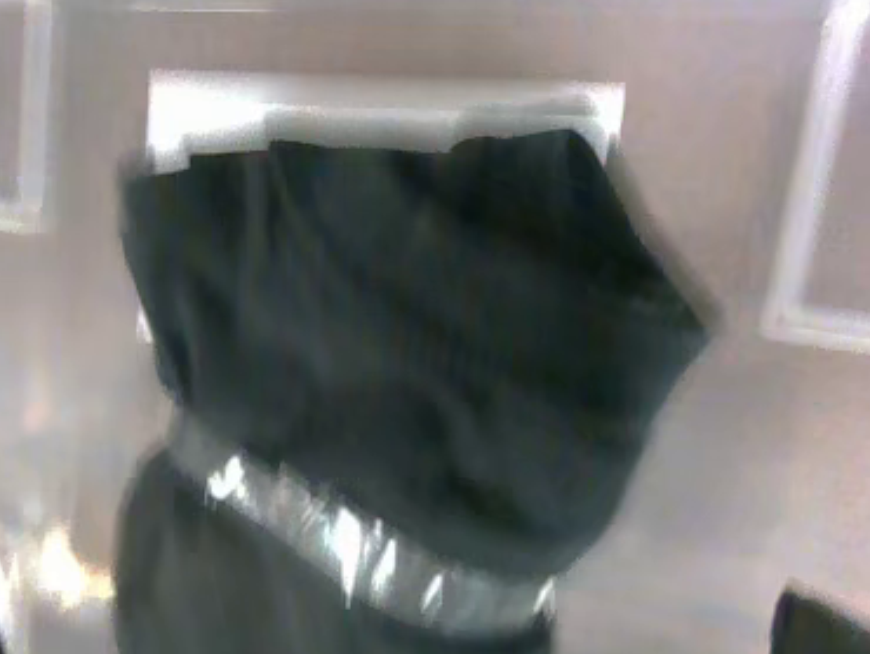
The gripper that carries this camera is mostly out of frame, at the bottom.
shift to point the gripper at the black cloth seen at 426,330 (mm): 14 to the right / 14 up
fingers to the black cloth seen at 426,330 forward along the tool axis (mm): 74
